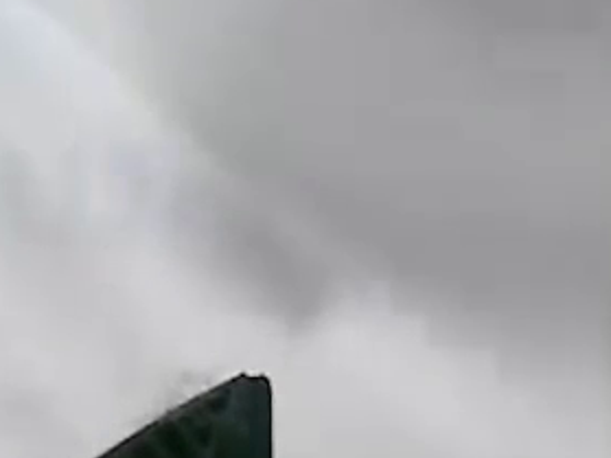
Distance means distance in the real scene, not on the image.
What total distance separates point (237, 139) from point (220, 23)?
1.6cm

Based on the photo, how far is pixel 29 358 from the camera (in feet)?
0.52

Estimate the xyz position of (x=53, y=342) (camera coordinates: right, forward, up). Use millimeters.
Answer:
(-40, 156, -18)

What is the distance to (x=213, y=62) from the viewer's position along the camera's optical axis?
0.465 feet

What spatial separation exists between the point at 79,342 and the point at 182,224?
2.6 centimetres

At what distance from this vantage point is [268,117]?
0.14 metres

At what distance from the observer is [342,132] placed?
138 millimetres

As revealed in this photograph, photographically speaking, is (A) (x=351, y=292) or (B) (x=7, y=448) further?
(B) (x=7, y=448)

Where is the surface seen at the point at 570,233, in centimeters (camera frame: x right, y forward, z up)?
(3.6, 13.3, -0.1)

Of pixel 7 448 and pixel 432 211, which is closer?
pixel 432 211

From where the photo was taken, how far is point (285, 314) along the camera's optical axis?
145 millimetres

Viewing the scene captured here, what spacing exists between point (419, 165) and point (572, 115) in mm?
22

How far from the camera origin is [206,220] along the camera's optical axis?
0.479ft

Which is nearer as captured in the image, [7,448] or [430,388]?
[430,388]

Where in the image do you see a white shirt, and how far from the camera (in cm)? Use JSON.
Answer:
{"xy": [496, 158], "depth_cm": 13.3}

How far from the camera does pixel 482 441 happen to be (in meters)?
0.14

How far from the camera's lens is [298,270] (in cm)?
14.4

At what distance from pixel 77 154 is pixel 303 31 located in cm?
4.0
